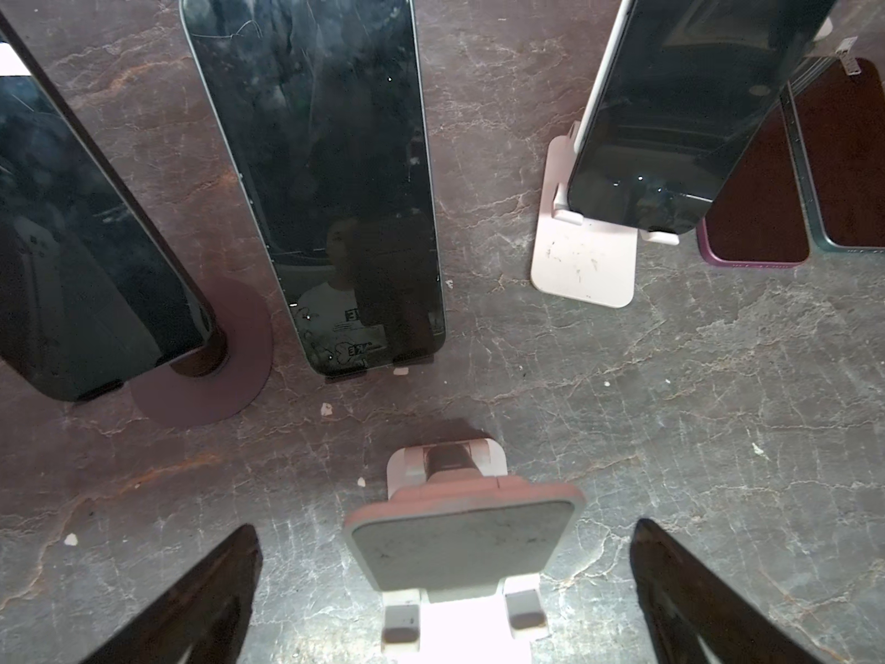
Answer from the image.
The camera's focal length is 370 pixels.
<question>Would the gripper have to move left or right to meet the white stand at (584, 257)?</question>
<answer>Right.</answer>
<question>Which ways, and how much each, should the gripper shift so its fingertips land on the large dark phone at (311, 70), in cm? No need to be exact.</question>
<answer>4cm left, 10cm up and 8cm forward.</answer>
<question>I'd like to know the vertical offset, gripper frame, from my fingers' line to the white stand at (584, 257). Give it in cm. No need to be exact.</question>
<answer>2cm up.</answer>
<question>How far forward, along the gripper's axis, is the white stand at (584, 257) from the tips of the jaws, in cm? No need to be exact.</question>
<answer>Approximately 17cm.</answer>
